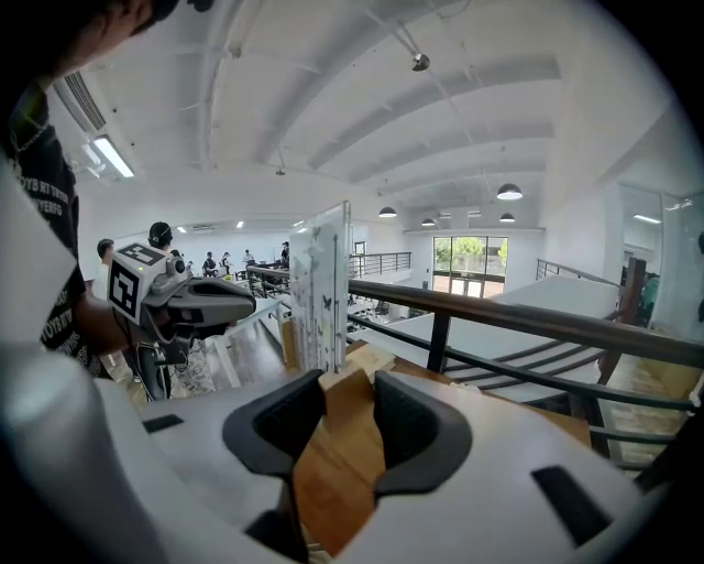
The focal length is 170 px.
What's the depth to the surface at (314, 199), in cm?
440

So how far away from us is the surface at (399, 166) in this picture, in cm?
380

I want to know how far the surface at (222, 299) is from the surface at (380, 155). [cm]
493

Quick one: depth of the surface at (281, 190), in cm?
386

Tell me: the surface at (421, 182) or the surface at (380, 155), which is nearer the camera?
surface at (380, 155)

Which is the more distant of the surface at (237, 167) and the surface at (222, 299)?
surface at (237, 167)

